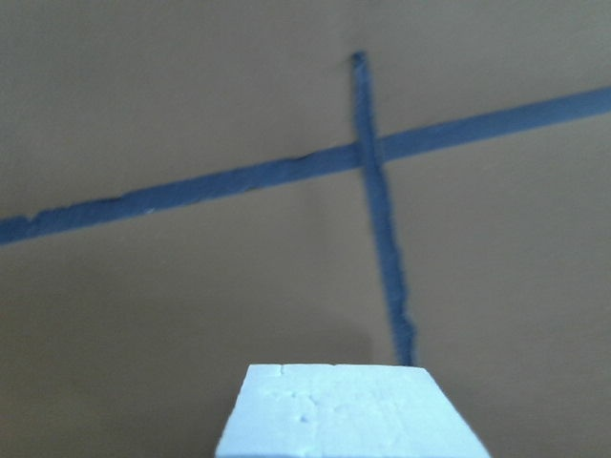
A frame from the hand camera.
Query: From where this photo was taken, how far away is the surface at <468, 213>? Use m. Tell me briefly.
Result: Approximately 0.174 metres.
Query: depth of the surface at <364, 27>
Use m. Tell me briefly.
Result: 0.173 metres or so.
Query: If you measured from the camera, would the surface at <252, 396> or the surface at <164, 83> be closer? Tell me briefly.
Result: Going with the surface at <252, 396>.
Query: does the camera sit more than 0.29 metres from the surface at <528, 223>
Result: No.
Query: Is the surface at <328, 200> less than 0.093 metres from the camera?
Result: No.
